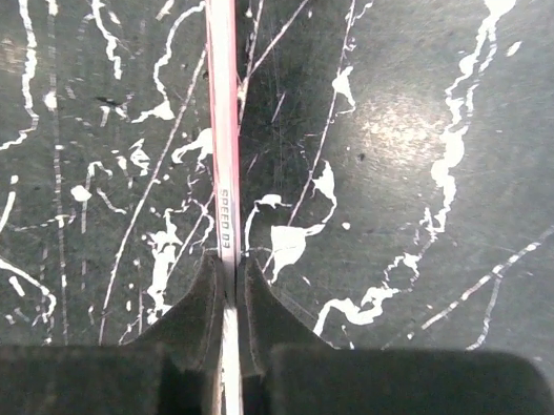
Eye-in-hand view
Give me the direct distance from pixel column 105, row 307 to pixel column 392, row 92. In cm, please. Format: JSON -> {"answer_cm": 14.7}
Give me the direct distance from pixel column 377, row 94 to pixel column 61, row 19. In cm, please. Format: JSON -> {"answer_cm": 9.9}
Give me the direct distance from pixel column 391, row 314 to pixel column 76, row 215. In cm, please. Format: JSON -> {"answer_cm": 13.1}
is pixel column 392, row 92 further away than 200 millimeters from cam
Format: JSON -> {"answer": false}
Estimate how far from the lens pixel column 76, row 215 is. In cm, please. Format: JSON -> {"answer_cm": 17.1}
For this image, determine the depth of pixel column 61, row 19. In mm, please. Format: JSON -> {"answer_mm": 133}
